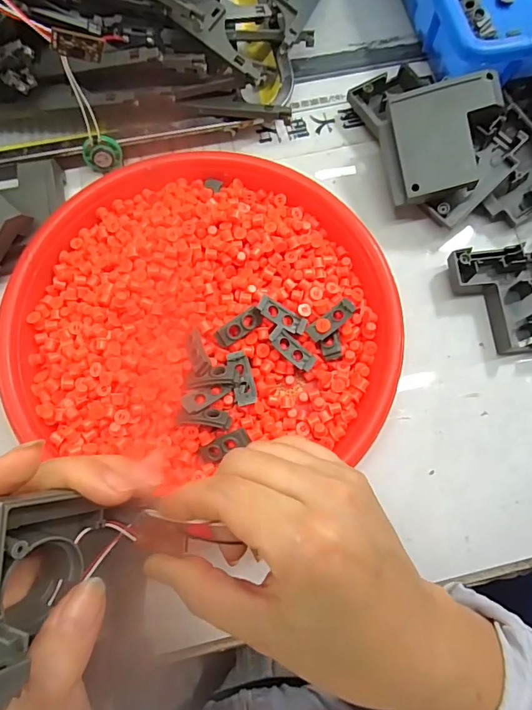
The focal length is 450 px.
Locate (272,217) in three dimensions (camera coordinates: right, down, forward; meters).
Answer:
(0.005, -0.098, 0.321)

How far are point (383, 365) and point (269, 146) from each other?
0.673ft

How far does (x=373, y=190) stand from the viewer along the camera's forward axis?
355mm

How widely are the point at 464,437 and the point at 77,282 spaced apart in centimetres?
28.1

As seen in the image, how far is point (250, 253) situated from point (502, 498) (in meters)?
0.232

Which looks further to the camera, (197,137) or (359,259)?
(197,137)

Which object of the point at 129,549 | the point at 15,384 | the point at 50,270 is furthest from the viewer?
the point at 50,270

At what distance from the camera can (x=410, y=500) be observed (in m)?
0.297

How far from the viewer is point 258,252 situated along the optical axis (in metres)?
0.304

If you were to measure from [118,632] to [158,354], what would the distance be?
155 mm

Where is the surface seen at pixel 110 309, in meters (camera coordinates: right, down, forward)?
(-0.102, -0.030, 0.296)

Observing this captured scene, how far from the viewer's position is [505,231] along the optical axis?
0.350m

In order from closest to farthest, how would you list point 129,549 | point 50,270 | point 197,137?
point 129,549 < point 50,270 < point 197,137

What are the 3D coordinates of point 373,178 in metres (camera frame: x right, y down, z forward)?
(0.086, -0.141, 0.359)

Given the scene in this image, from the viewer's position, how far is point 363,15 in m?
0.407

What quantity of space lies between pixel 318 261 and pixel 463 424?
0.490 feet

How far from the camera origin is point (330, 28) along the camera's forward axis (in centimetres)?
40.0

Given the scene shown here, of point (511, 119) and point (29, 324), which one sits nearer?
point (29, 324)

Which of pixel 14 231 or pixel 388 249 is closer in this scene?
pixel 14 231

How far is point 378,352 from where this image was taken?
0.296 meters

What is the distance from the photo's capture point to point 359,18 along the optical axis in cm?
40.6

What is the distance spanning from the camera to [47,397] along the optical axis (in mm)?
287

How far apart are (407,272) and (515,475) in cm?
15.9
